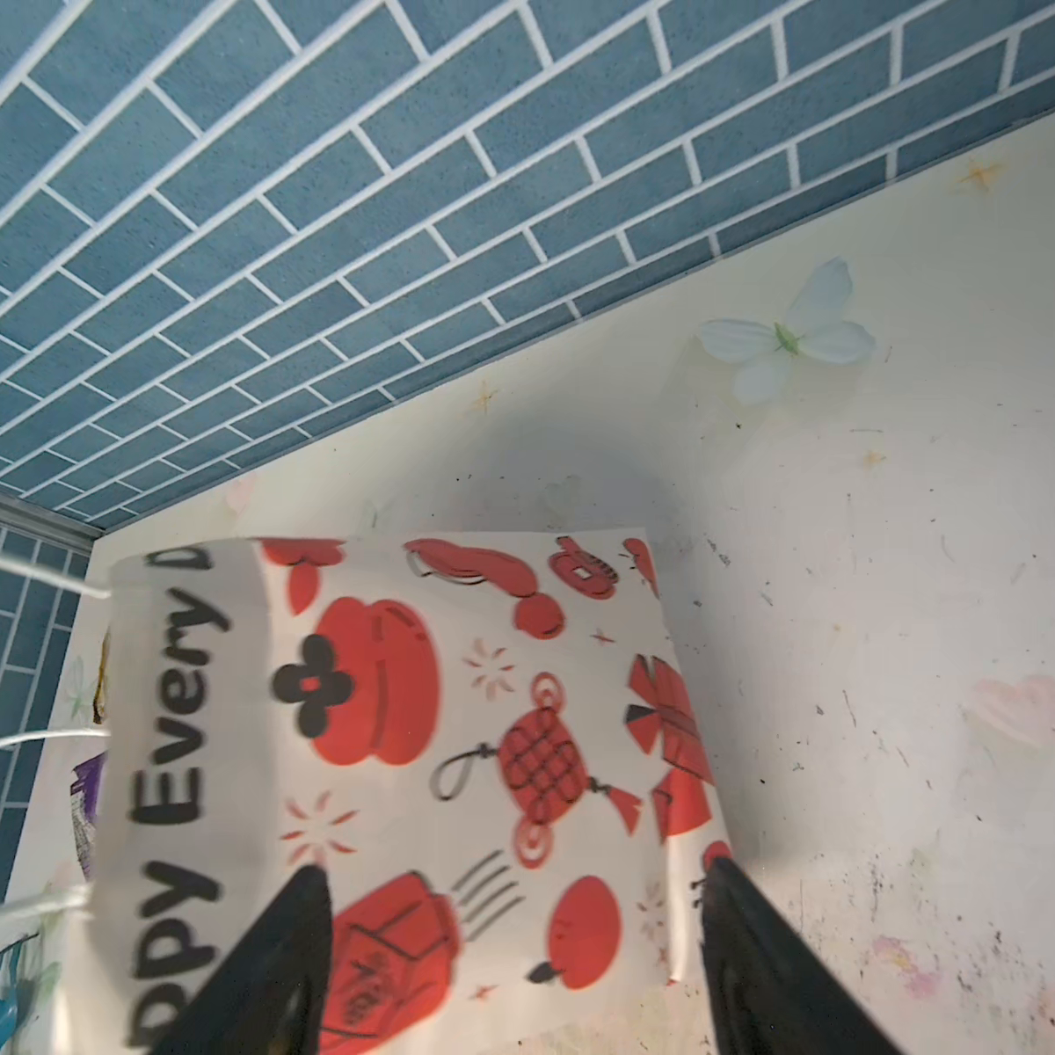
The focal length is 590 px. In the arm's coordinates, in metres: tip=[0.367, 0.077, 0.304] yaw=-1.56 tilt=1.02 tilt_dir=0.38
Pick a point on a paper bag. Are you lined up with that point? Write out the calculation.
Paper bag: at (399, 712)
Spot straight below the gripper: (768, 870)
Offset right in the picture ≈ -0.087 m
Offset up in the picture ≈ 0.050 m
Picture right, in the arm's axes = (cos(yaw), sin(yaw)) = (cos(-1.56), sin(-1.56)) = (0.011, -1.000)
Picture up, in the arm's axes = (-sin(yaw), cos(yaw)) = (1.000, 0.011)
Move = offset right · picture right + offset up · picture up = -0.087 · (0.011, -1.000) + 0.050 · (1.000, 0.011) = (0.049, 0.088) m
Target = tip + move = (0.367, 0.077) + (0.049, 0.088) = (0.416, 0.165) m
Length of the move = √(0.049² + 0.088²) = 0.101 m
Lined up (within 0.02 m)? 0.101 ≥ 0.02, so no
